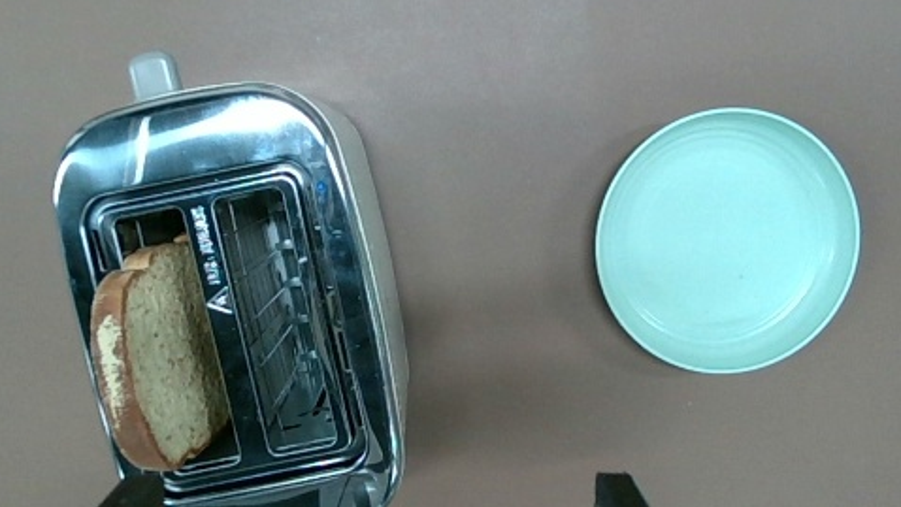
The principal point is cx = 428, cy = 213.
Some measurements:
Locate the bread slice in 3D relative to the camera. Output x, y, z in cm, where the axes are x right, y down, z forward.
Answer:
(-13.1, 7.3, 35.1)
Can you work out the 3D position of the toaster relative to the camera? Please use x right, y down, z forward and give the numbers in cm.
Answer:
(-9.2, -2.2, 36.4)
